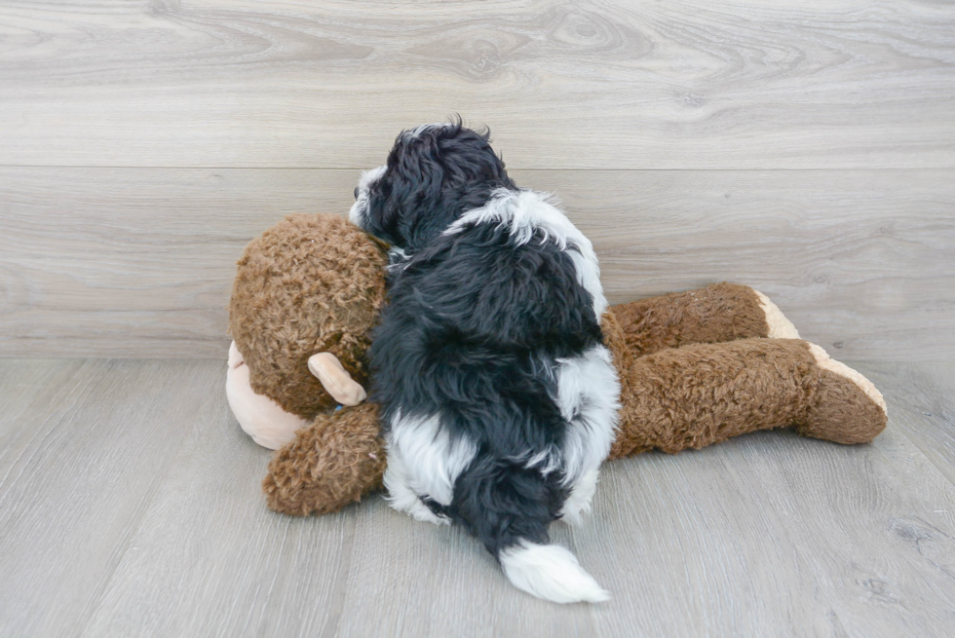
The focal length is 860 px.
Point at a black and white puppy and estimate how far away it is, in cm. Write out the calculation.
Position in the image: (490, 356)
Endpoints: (439, 126), (541, 597)
Size in pixels = sqrt((541 - 439)^2 + (597 - 126)^2) = 482 px
Real size: about 36.0 cm
Distance = focal length * real size / size in pixels = 860 * 36.0 / 482 = 64.2 cm
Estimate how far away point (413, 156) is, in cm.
67.6
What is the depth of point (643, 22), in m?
0.816
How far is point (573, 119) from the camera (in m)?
0.838
